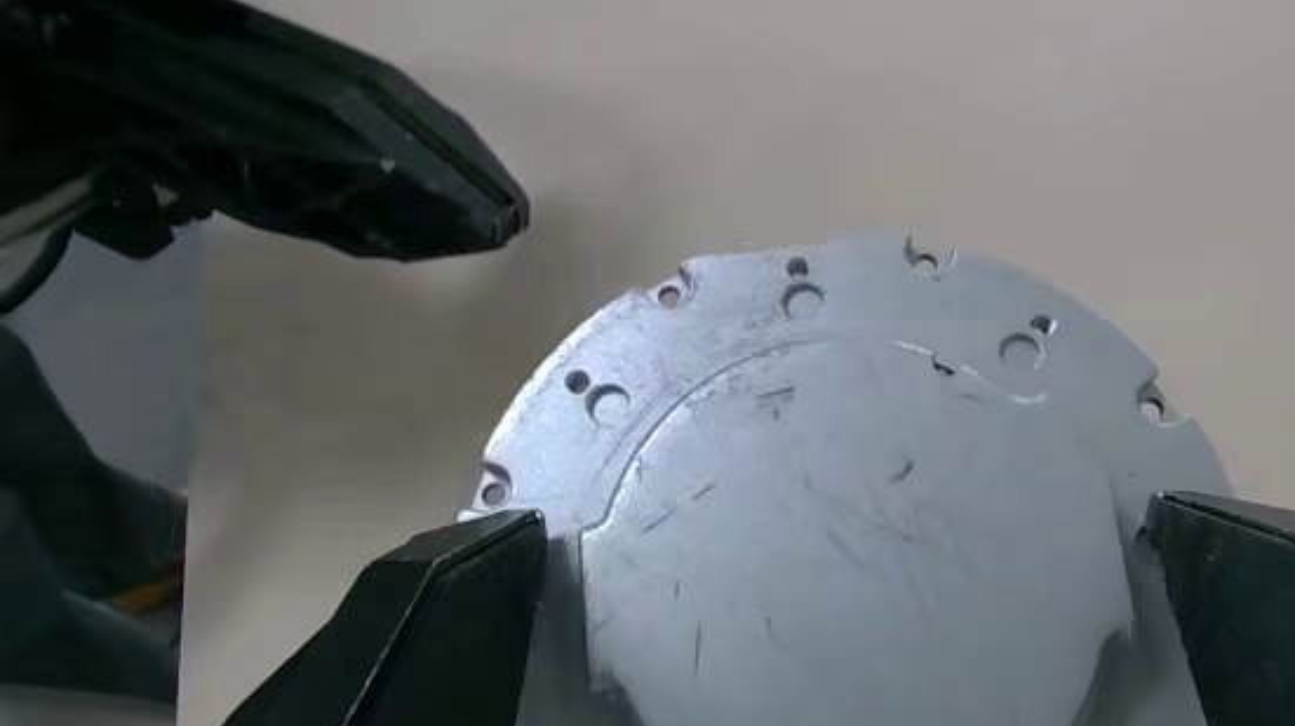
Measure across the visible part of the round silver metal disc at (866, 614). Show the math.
Physical size ~ 6.5 cm
Edges: (541, 614), (1169, 614)
Size in pixels = 1169 - 541 = 628 px
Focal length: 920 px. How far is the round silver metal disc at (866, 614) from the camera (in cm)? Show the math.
Distance = focal length * physical size / size in pixels = 920 * 6.5 / 628 = 9.5 cm
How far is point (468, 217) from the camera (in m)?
0.141
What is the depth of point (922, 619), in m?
0.089
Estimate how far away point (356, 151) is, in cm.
13.6
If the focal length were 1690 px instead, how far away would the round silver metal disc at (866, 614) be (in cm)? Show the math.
Distance = focal length * physical size / size in pixels = 1690 * 6.5 / 628 = 17.5 cm
